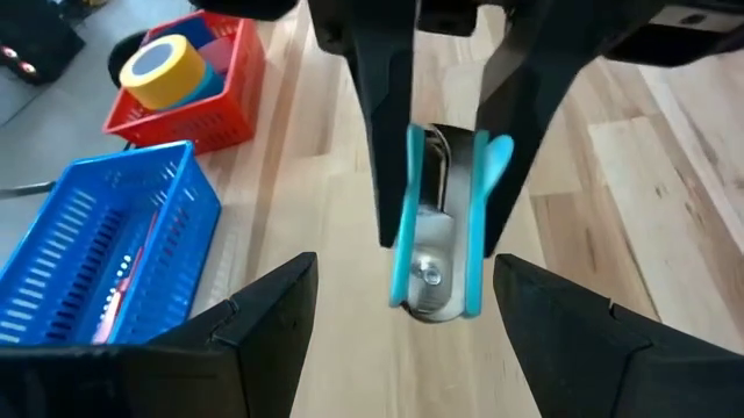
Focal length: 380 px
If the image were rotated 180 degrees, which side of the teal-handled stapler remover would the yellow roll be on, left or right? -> right
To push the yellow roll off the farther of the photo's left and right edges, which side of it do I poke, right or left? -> left
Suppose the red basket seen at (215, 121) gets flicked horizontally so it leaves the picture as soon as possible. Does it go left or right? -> left
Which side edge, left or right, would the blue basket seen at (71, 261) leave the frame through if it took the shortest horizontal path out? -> left
